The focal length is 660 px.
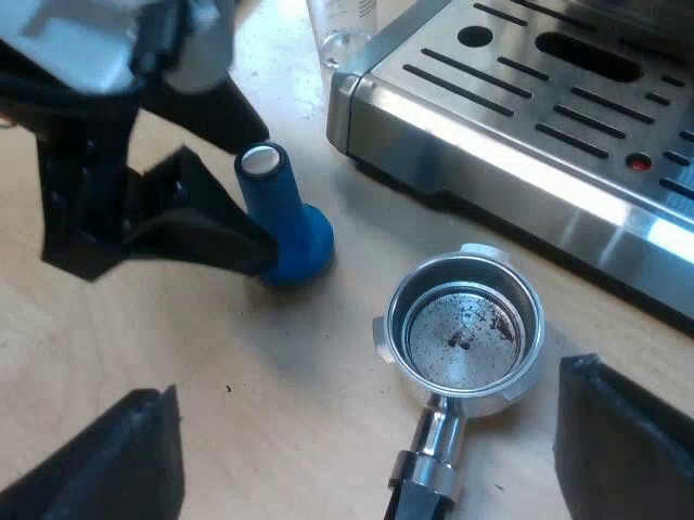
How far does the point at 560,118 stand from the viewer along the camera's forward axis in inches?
12.28

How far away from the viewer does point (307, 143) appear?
1.312 feet

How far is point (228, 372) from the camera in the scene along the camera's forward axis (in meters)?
0.315

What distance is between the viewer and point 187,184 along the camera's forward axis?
231mm

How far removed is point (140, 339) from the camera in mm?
330

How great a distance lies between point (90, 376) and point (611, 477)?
280 millimetres

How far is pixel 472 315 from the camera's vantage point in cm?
26.6

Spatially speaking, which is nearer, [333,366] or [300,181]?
[333,366]

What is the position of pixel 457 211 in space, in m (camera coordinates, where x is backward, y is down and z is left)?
(-0.357, -0.033, -0.054)

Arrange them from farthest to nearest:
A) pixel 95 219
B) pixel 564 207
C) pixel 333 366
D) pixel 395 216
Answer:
1. pixel 395 216
2. pixel 333 366
3. pixel 564 207
4. pixel 95 219

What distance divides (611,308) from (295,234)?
153mm

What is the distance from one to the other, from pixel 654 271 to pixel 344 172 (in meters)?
0.179

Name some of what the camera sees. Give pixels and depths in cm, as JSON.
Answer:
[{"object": "tamper", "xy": [284, 222], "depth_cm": 30.2}, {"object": "table", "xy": [271, 367], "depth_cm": 31.4}, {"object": "espresso machine", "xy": [542, 130], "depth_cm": 31.4}, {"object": "holder", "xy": [461, 330], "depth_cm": 26.4}]

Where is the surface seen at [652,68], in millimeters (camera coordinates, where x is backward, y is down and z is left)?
(-326, -99, -144)

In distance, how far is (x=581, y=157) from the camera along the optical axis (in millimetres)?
296

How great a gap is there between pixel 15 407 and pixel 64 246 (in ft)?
0.469

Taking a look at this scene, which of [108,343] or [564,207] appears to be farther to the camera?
[108,343]

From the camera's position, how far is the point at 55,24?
196mm
